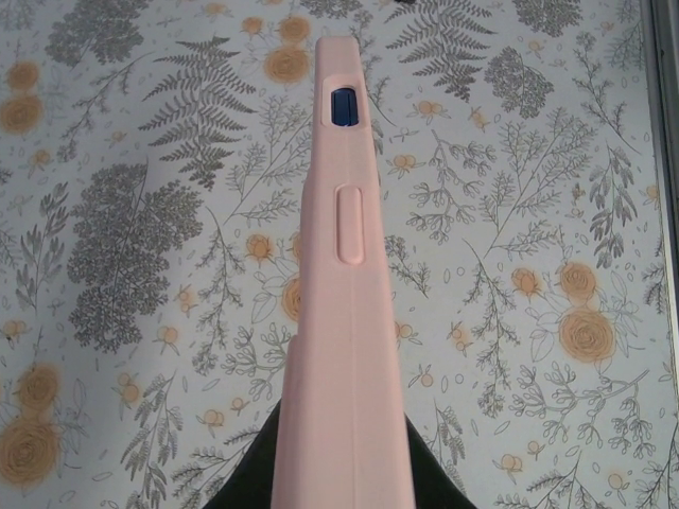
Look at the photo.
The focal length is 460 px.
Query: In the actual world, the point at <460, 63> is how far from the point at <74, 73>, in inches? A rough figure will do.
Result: Looks like 14 in.
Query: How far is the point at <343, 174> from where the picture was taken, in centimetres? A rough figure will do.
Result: The depth is 8 cm.
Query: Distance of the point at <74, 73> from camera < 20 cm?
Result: no
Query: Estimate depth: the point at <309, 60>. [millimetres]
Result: Close to 410 mm.
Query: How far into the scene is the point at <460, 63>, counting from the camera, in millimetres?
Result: Depth: 411 mm.
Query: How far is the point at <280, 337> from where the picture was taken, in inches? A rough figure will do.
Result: Around 13 in.
